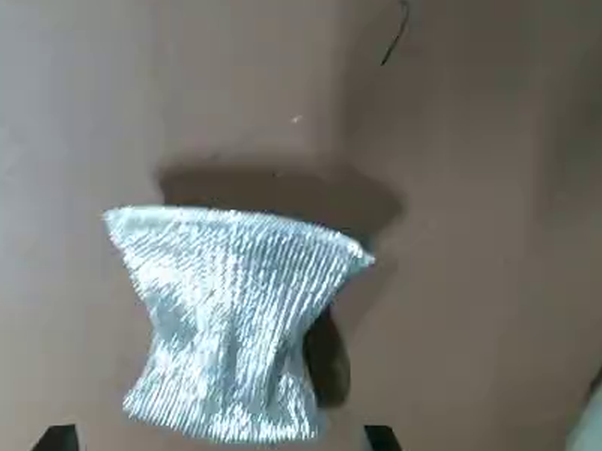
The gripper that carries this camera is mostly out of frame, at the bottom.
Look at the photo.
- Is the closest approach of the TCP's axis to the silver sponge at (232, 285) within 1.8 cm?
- No.
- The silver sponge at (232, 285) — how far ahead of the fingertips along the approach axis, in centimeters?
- Approx. 6 cm.
